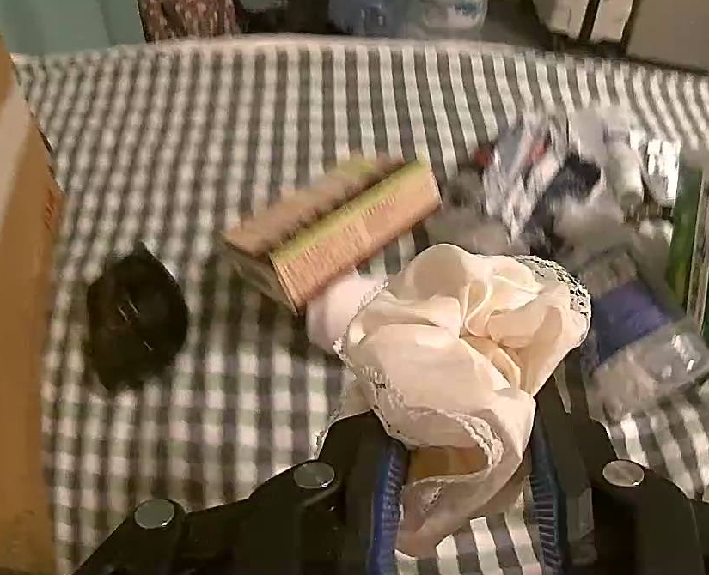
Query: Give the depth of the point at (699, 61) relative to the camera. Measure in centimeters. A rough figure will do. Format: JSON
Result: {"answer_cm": 145}
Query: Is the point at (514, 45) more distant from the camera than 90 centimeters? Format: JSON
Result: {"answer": true}
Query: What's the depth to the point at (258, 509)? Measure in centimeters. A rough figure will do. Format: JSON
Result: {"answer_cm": 8}
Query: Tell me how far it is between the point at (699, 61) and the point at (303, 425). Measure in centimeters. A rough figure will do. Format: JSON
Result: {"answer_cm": 191}
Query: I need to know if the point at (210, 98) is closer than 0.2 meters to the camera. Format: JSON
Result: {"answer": false}
